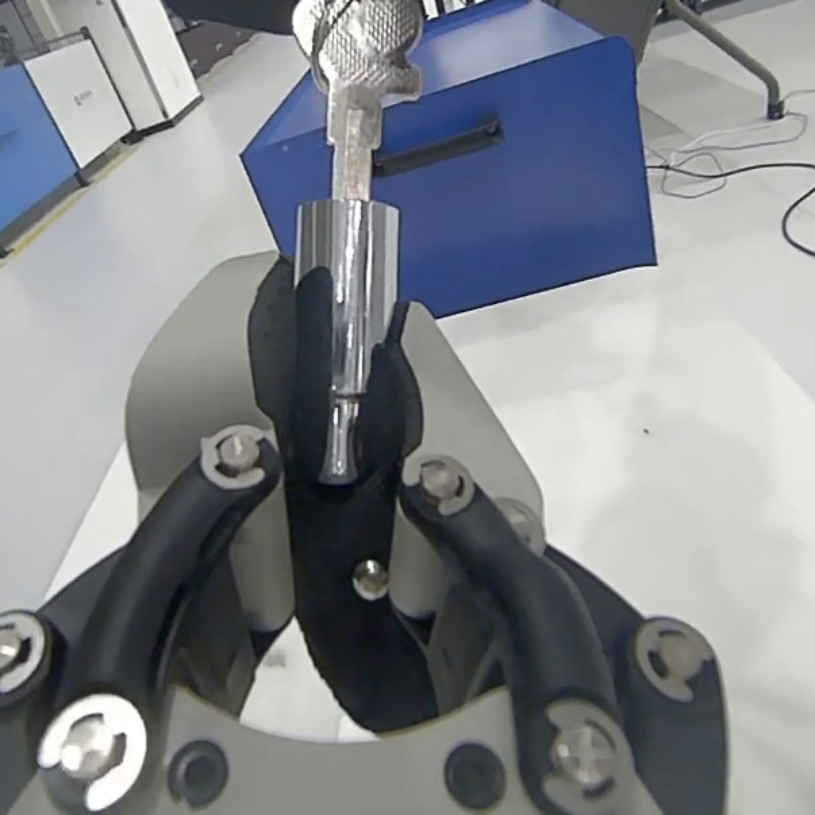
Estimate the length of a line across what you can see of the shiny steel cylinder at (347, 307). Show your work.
Physical size ≈ 4.8 cm
Opposite edges: (347, 200), (347, 481)
Apparent size = 481 − 200 = 281 px
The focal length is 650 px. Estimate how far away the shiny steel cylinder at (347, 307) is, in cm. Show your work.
Depth = focal length × physical size ÷ apparent size = 650 × 4.8 ÷ 281 = 11.1 cm
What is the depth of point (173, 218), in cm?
368.2
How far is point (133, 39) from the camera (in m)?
5.826
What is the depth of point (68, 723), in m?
0.060
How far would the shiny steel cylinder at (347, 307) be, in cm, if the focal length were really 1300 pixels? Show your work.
Depth = focal length × physical size ÷ apparent size = 1300 × 4.8 ÷ 281 = 22.2 cm
